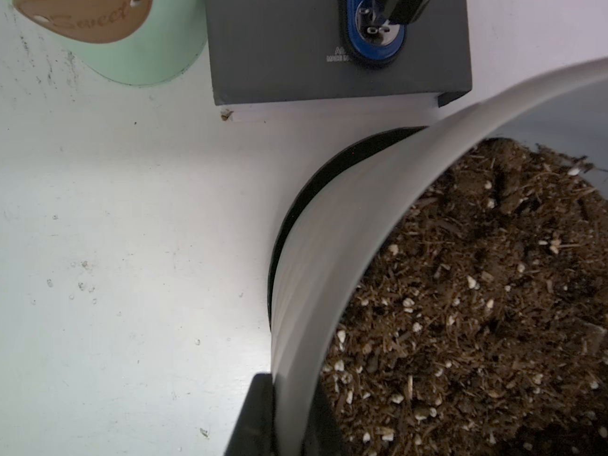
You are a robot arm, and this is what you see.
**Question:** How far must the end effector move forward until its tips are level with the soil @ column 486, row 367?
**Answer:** 0.044 metres

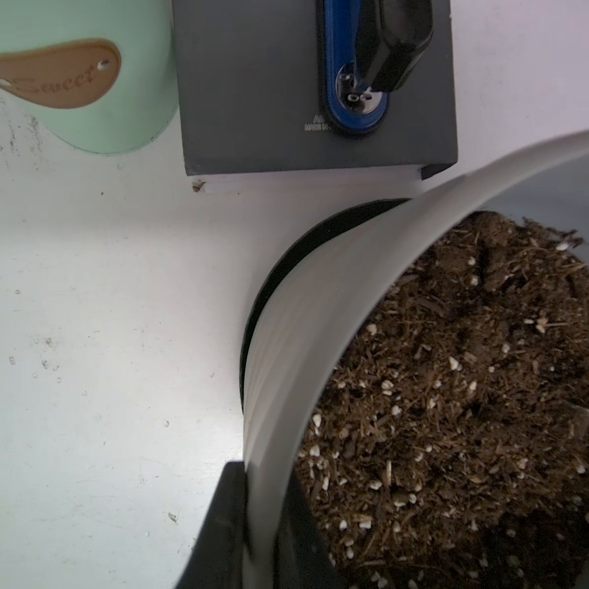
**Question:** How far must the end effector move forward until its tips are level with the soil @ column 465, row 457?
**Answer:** 0.036 metres

